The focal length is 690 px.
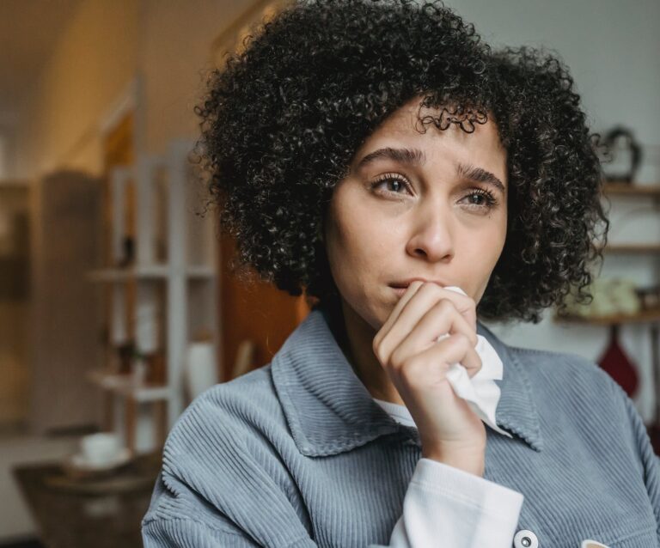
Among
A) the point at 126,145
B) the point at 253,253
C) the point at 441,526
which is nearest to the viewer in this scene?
the point at 441,526

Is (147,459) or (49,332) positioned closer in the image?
(147,459)

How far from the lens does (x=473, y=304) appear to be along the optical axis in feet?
2.44

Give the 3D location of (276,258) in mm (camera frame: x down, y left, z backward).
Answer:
(-22, 74, -950)

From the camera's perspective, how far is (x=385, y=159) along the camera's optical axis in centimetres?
80

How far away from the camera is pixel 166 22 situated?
2.92m

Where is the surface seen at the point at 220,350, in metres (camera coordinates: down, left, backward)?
(0.28, 0.40, -2.52)

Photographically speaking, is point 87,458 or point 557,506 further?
point 87,458

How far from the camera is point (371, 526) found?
0.76 m

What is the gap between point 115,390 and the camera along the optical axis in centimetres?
303

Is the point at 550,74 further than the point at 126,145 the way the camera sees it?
No

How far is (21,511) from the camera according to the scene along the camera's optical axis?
3.66 metres

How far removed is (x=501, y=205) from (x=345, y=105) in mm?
228

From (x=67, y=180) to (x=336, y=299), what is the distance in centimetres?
382

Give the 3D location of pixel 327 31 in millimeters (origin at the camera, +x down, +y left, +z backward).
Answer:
(-305, 3, -867)

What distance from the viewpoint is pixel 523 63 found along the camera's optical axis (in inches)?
39.5

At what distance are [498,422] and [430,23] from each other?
505mm

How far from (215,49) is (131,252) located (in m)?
1.14

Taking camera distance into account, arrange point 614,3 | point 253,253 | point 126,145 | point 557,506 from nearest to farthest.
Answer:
1. point 557,506
2. point 253,253
3. point 614,3
4. point 126,145

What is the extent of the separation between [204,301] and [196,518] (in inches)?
77.8

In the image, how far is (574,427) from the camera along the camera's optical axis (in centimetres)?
95

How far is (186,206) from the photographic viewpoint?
259cm

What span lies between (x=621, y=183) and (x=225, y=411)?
2.19m
